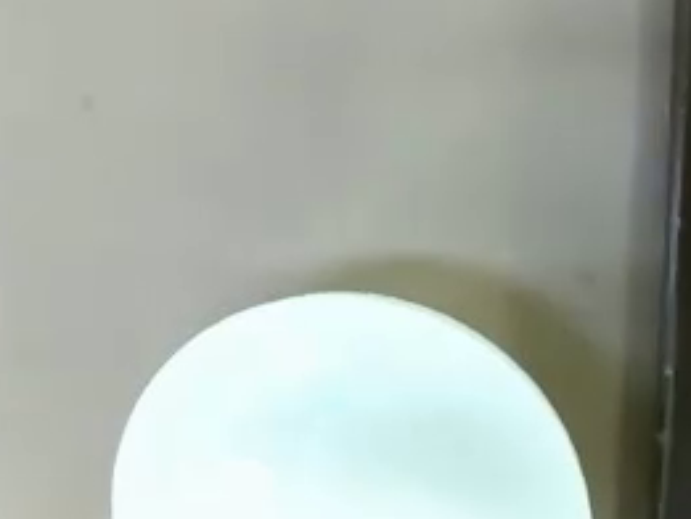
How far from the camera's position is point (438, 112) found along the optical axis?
0.796 ft

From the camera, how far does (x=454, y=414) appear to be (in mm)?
198

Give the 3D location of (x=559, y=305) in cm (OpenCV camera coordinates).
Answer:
(5.4, 1.2, 24.0)

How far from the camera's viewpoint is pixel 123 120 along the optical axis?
0.868ft

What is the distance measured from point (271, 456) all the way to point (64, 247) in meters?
0.10

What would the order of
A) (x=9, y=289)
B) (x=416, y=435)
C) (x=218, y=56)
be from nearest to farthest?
1. (x=416, y=435)
2. (x=218, y=56)
3. (x=9, y=289)

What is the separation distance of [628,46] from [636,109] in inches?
0.64

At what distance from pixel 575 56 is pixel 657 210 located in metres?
0.04

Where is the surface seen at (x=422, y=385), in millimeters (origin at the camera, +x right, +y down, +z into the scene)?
(16, 26, 199)

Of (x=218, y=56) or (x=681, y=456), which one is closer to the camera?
(x=681, y=456)

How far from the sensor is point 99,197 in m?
0.27

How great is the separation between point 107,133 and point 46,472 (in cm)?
10.4

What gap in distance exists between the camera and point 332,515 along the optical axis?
0.683 ft

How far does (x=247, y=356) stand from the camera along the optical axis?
0.680 ft

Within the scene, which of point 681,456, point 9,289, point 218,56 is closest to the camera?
point 681,456

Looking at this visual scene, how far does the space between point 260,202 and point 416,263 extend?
4.5 centimetres

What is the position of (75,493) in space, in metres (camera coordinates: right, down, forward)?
(-0.084, 0.070, 0.282)

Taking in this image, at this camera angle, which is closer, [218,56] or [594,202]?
[594,202]

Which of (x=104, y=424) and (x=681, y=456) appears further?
(x=104, y=424)

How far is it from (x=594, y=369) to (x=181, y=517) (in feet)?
0.36

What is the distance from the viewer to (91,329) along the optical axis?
0.27m

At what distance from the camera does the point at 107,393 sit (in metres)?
0.28

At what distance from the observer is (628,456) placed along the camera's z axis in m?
0.24
